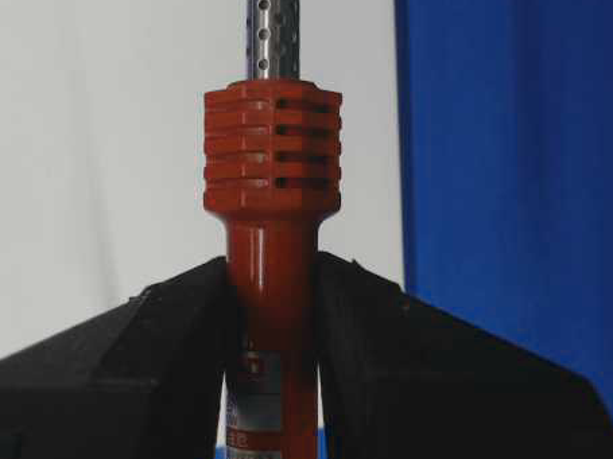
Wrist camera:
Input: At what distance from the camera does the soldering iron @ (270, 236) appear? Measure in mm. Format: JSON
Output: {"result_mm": 150}
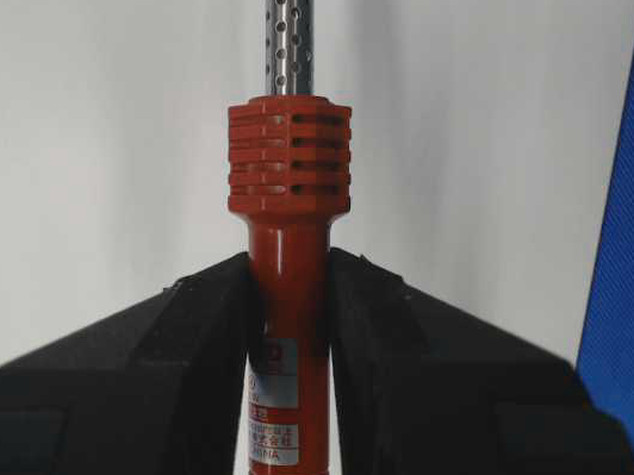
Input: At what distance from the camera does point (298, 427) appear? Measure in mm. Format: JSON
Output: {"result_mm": 150}
